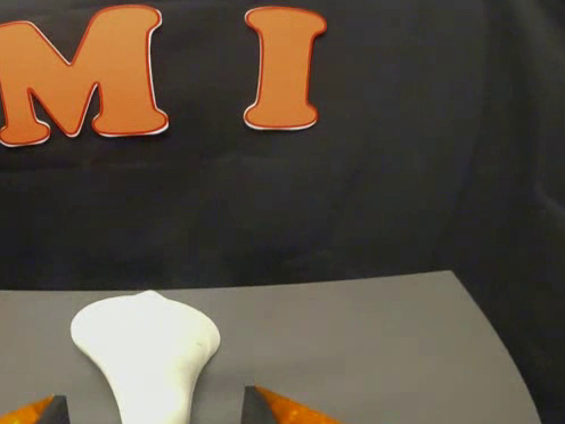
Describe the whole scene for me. A smooth white object with a wide, rounded top and a narrower lower part is on a grey surface, with the orange and dark tips of a gripper on either side near the bottom edge. Behind it is a black backdrop with the large orange letters M and I on it.
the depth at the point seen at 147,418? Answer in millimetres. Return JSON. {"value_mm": 208}
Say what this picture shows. It shows a white object with a broad rounded end on a grey surface, in front of a black backdrop with orange letters.
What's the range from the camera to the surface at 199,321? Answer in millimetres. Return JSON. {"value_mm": 326}
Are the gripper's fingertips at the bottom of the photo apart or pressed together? The gripper's fingertips are apart.
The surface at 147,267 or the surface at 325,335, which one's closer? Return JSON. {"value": "surface at 325,335"}
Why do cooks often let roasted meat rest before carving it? Resting helps the meat hold on to more of its juices when it is cut.
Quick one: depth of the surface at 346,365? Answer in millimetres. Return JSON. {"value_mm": 325}
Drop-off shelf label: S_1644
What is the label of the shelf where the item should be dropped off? S_1644
